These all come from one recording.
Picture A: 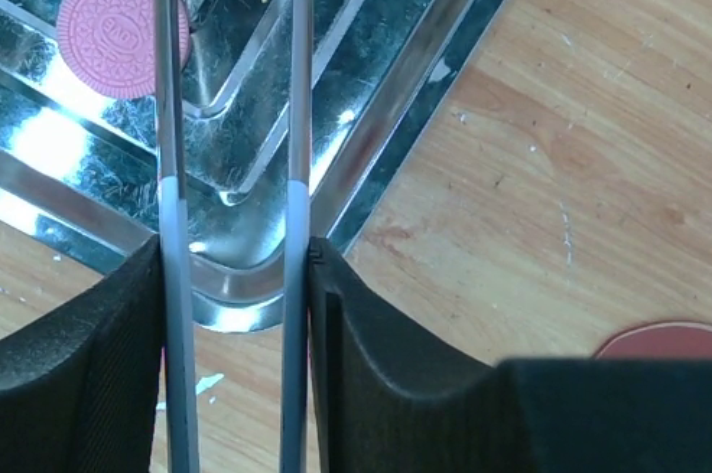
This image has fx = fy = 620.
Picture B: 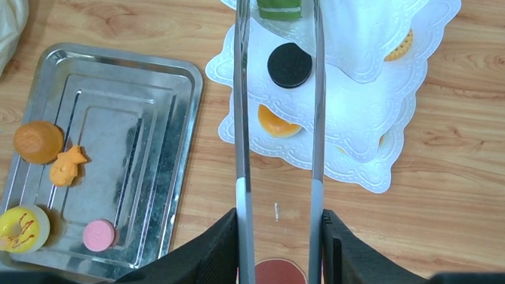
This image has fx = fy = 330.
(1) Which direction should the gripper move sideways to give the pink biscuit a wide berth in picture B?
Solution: right
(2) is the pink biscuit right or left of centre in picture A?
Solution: left
